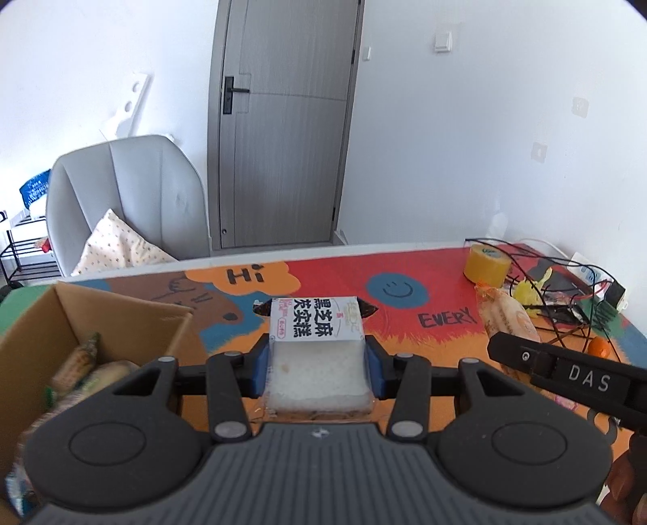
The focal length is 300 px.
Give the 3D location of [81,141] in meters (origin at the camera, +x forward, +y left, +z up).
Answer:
(1.237, 1.404, 0.763)

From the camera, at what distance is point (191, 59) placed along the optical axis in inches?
49.73

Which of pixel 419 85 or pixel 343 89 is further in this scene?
pixel 343 89

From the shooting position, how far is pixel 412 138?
3.977 feet

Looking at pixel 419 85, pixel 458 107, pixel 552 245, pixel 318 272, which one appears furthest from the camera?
pixel 419 85

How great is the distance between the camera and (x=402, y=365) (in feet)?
0.334

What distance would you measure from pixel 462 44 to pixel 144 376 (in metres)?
1.267

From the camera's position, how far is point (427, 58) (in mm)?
991

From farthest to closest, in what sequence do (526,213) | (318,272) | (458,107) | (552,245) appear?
(458,107), (526,213), (552,245), (318,272)

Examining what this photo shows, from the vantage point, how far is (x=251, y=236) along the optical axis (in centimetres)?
197.3

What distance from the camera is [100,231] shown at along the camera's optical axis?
2.010ft

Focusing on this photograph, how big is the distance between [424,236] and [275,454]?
126.6 cm

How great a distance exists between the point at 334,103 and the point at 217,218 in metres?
1.034

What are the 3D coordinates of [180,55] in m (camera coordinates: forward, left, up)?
(1.226, 0.766, 1.191)

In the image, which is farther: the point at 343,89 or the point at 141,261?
the point at 343,89

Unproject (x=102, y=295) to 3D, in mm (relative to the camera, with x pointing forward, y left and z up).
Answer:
(192, 170, -20)

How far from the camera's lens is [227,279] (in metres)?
0.410

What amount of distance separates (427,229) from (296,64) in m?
1.225

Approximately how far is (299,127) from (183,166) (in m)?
1.136

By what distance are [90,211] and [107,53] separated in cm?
129.4

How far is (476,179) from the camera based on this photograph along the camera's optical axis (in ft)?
2.965

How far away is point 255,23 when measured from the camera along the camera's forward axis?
125.7 centimetres
